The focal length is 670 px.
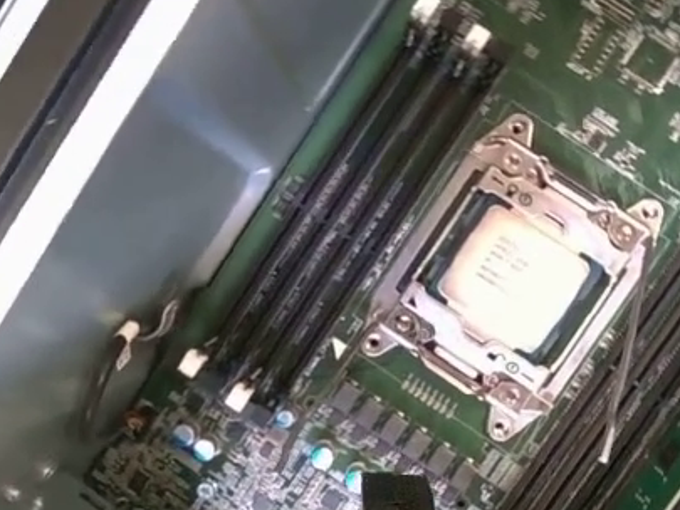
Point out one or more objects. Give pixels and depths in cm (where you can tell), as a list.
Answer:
- cpu cover (608, 225): 23.3 cm
- thin wire locking lever (625, 371)

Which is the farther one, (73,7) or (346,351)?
(346,351)

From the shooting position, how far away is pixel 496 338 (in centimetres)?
23.2

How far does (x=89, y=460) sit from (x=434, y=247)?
14.9cm

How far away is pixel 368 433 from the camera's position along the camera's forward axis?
24.1 centimetres

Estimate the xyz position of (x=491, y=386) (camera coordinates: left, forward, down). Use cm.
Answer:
(-5.5, 23.8, 4.8)

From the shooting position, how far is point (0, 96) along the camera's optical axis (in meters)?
0.098

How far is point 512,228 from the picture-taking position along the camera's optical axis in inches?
9.15

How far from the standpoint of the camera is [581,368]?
23.7 centimetres

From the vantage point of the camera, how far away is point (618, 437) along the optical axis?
9.19 inches

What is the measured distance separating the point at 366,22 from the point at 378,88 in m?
0.023

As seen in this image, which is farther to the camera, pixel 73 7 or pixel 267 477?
pixel 267 477

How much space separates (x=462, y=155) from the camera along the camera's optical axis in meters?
0.241

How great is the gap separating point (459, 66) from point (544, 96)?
3.4 centimetres

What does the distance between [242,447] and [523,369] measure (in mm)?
107

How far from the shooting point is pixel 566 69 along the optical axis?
241 millimetres

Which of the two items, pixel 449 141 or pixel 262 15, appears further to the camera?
pixel 449 141

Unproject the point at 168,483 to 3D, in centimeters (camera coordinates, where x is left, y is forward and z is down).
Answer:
(6.5, 24.8, 8.7)
